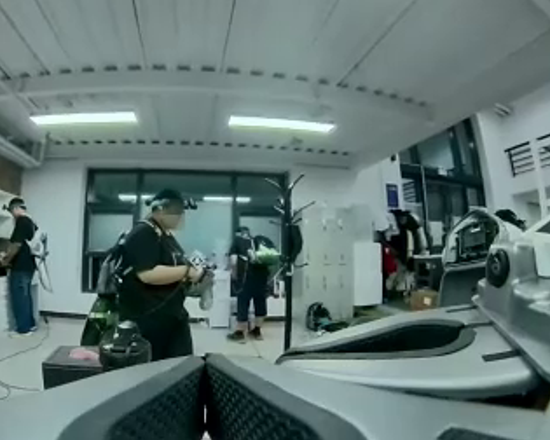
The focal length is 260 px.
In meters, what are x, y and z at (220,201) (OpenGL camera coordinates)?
(-0.902, 0.314, -4.380)

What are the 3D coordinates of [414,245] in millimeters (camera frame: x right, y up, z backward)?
(2522, -442, -4702)

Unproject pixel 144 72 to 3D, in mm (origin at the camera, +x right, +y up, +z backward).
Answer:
(-1204, 1467, -2144)

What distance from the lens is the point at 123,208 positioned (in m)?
3.84

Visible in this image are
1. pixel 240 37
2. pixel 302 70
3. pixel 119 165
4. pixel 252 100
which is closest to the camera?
pixel 240 37

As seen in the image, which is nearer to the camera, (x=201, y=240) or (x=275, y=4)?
(x=275, y=4)

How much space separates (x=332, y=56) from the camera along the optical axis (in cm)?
234.7

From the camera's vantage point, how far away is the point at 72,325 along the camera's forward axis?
2.89 meters

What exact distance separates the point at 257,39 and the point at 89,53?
153.4 cm

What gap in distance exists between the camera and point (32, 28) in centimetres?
126.9

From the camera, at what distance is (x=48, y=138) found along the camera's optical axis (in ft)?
9.87

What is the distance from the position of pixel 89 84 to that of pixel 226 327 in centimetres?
362.9

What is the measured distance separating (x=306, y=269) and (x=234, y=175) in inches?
78.00

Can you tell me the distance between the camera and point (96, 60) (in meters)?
1.88

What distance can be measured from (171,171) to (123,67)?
223.4 centimetres

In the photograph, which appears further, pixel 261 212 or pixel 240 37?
pixel 261 212

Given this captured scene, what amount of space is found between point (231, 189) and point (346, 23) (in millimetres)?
3085

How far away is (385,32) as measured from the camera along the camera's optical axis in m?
2.02

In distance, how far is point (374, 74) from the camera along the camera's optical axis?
103.06 inches

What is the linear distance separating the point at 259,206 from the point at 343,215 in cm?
139.9

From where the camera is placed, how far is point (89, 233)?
3.60 metres

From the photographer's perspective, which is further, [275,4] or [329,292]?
[329,292]

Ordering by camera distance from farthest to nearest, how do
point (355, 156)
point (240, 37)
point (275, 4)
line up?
1. point (355, 156)
2. point (240, 37)
3. point (275, 4)
